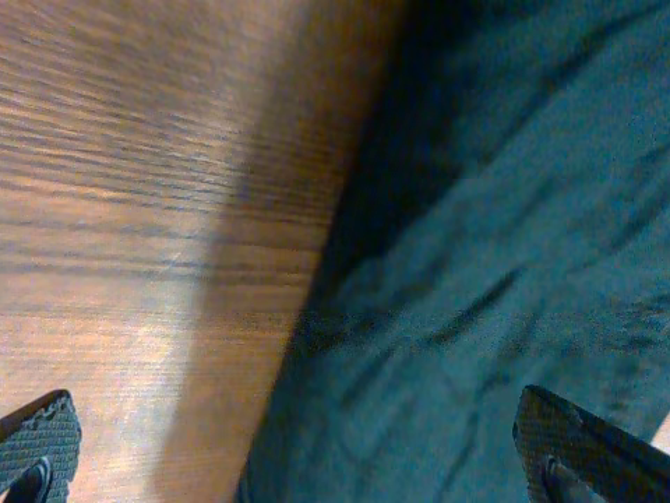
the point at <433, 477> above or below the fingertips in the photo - Below.
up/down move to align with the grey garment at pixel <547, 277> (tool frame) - Down: 2.6 cm.
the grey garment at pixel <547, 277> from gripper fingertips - 15.6 cm.
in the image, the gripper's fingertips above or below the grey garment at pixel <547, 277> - Below.
